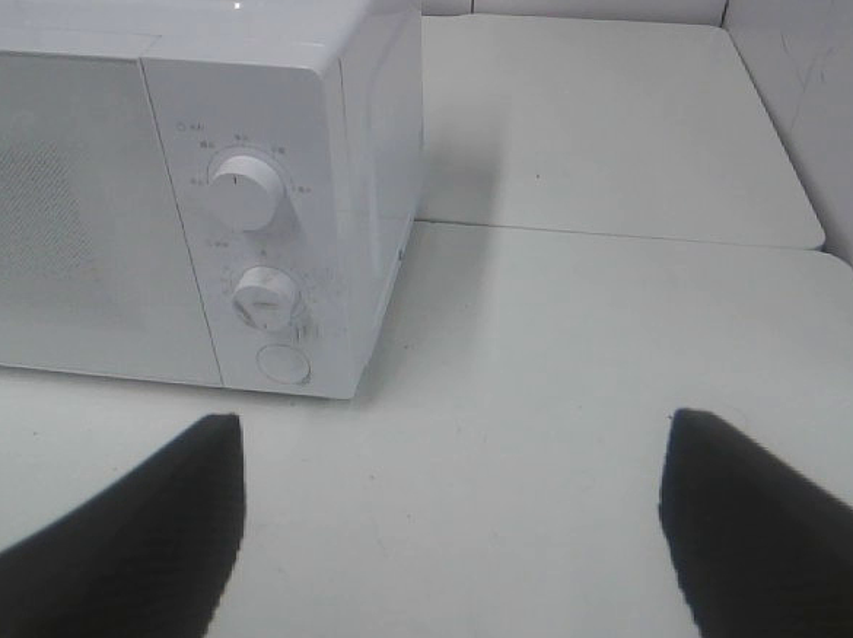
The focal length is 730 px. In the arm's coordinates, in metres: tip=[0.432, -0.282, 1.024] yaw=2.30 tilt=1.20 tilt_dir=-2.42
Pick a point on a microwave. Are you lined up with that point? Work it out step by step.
Microwave: at (206, 131)
Spot straight below the gripper: below the picture
Offset right in the picture ≈ -0.121 m
Offset up in the picture ≈ 0.267 m
Picture right, in the arm's axes = (cos(yaw), sin(yaw)) = (cos(2.30), sin(2.30)) = (-0.666, 0.746)
Picture up, in the arm's axes = (-sin(yaw), cos(yaw)) = (-0.746, -0.666)
Move = offset right * picture right + offset up * picture up = -0.121 * (-0.666, 0.746) + 0.267 * (-0.746, -0.666) = (-0.119, -0.268) m
Target = tip + move = (0.432, -0.282) + (-0.119, -0.268) = (0.313, -0.550) m
Length of the move = sqrt((-0.119)^2 + (-0.268)^2) = 0.293 m
Lined up (within 0.02 m)? 0.293 >= 0.02, so no
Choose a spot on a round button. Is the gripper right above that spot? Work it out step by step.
Round button: at (283, 364)
Spot straight below the gripper: below the picture
Offset right in the picture ≈ -0.100 m
Offset up in the picture ≈ 0.251 m
Picture right, in the arm's axes = (cos(yaw), sin(yaw)) = (cos(2.30), sin(2.30)) = (-0.666, 0.746)
Picture up, in the arm's axes = (-sin(yaw), cos(yaw)) = (-0.746, -0.666)
Move = offset right * picture right + offset up * picture up = -0.100 * (-0.666, 0.746) + 0.251 * (-0.746, -0.666) = (-0.121, -0.242) m
Target = tip + move = (0.432, -0.282) + (-0.121, -0.242) = (0.311, -0.524) m
Length of the move = sqrt((-0.121)^2 + (-0.242)^2) = 0.271 m
Lined up (within 0.02 m)? 0.271 >= 0.02, so no
